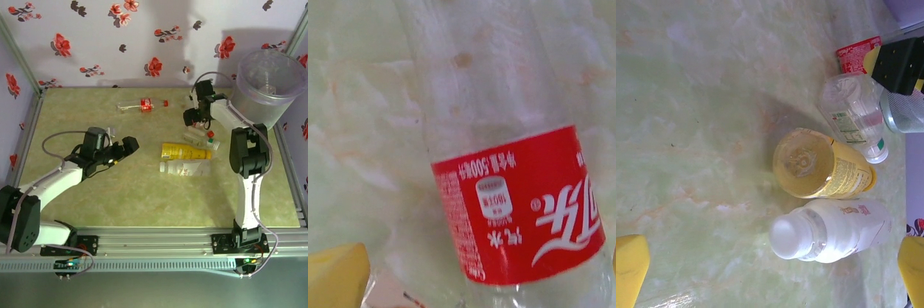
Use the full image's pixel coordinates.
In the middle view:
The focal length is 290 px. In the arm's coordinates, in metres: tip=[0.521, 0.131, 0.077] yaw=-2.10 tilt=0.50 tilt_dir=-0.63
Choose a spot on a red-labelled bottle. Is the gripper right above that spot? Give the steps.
Red-labelled bottle: pixel (519, 207)
Where the gripper would land: (490, 253)
Offset right in the picture: about 0.009 m
Offset up in the picture: about 0.014 m
Picture right, in the arm's axes = (cos(yaw), sin(yaw)) = (cos(-2.10), sin(-2.10)) = (-0.505, -0.863)
Picture up, in the arm's axes = (-sin(yaw), cos(yaw)) = (0.863, -0.505)
Move = offset right * picture right + offset up * picture up = 0.009 * (-0.505, -0.863) + 0.014 * (0.863, -0.505) = (0.008, -0.015) m
Target = tip + move = (0.521, 0.131) + (0.008, -0.015) = (0.529, 0.116) m
Length of the move = sqrt(0.008^2 + (-0.015)^2) = 0.017 m
Lined up (within 0.02 m)? 0.017 < 0.02, so yes
